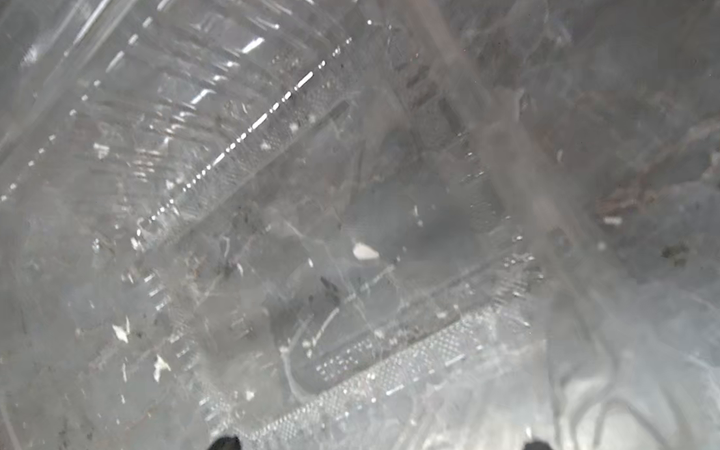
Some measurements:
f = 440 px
The distance between the lens and the point at column 351, row 219 is 148 millimetres.
The distance from the camera to the point at column 602, row 307 is 122 millimetres.
distance from the point at column 351, row 219 to the point at column 396, row 174 is roughly 22 millimetres
Between the point at column 625, row 136 and the point at column 359, row 358, the one more in the foreground is the point at column 625, row 136.
